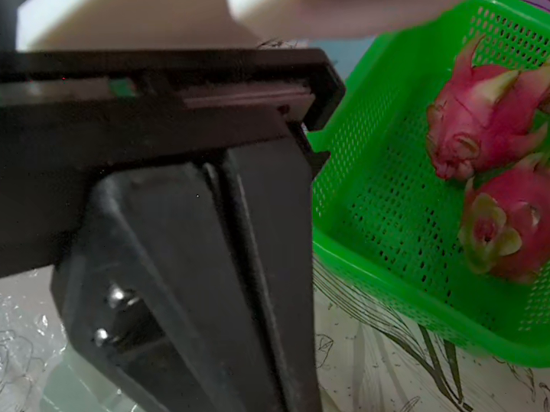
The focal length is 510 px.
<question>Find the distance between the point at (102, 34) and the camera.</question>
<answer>100 mm</answer>
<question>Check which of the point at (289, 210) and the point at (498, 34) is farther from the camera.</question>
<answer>The point at (498, 34)</answer>
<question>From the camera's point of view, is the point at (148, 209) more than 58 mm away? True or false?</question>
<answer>True</answer>
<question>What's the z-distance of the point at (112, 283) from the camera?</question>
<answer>109 mm</answer>
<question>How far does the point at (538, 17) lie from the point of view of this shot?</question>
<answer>537 mm</answer>
